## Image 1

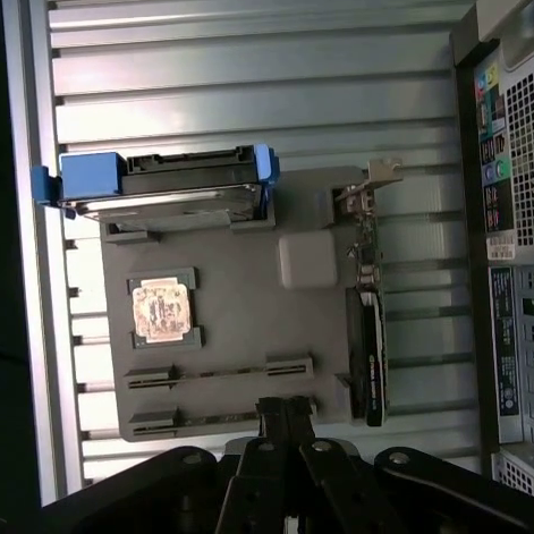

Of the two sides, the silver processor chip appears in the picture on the left.
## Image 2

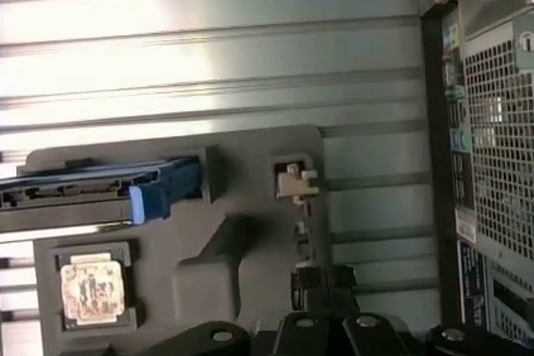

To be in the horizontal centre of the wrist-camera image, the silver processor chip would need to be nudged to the right.
